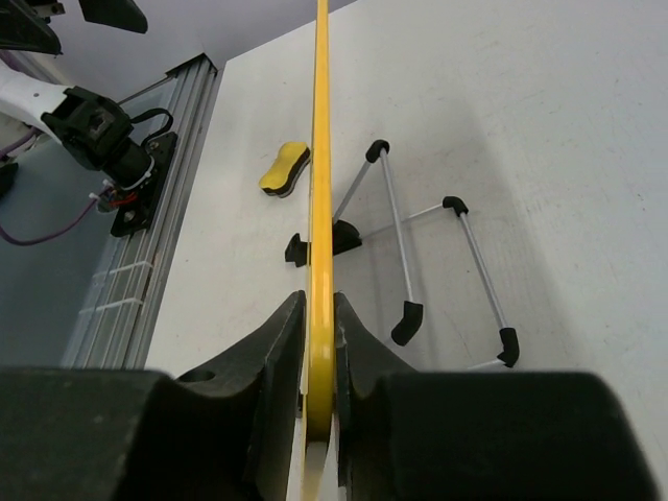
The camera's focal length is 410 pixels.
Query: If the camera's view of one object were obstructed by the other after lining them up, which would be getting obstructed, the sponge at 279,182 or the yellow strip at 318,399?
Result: the sponge
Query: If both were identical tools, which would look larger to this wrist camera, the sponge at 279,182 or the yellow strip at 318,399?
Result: the yellow strip
